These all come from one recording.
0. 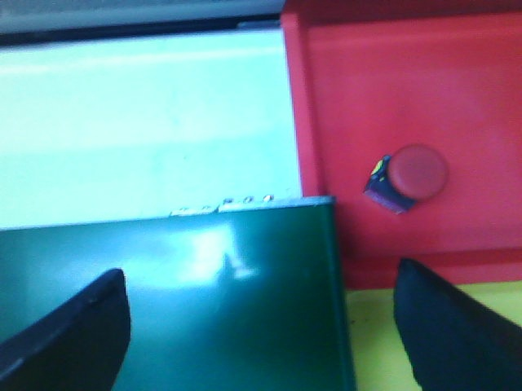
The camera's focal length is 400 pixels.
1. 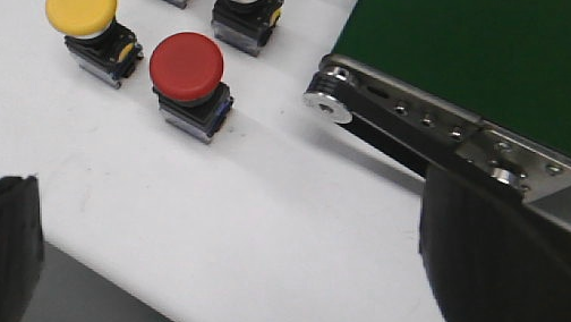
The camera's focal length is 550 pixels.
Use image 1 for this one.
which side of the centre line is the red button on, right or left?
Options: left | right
left

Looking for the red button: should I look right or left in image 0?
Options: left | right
right

